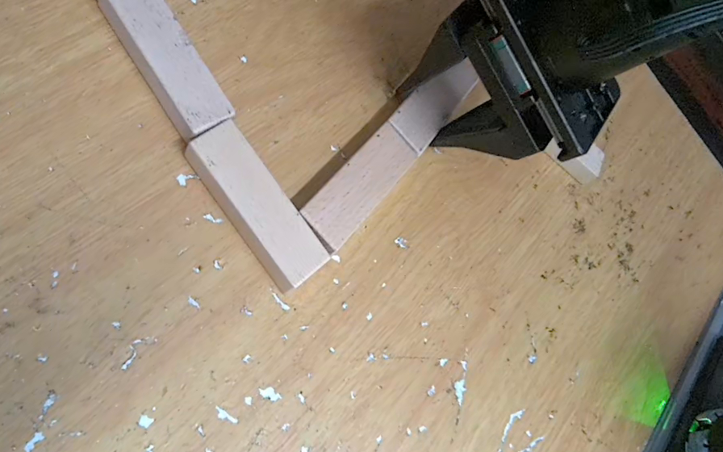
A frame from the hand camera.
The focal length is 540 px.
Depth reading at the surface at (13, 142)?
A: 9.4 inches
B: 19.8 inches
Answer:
A
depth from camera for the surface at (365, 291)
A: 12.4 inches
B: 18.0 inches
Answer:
A
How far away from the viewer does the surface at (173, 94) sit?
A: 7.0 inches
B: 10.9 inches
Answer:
B
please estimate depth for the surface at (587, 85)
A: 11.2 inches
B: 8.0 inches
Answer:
A
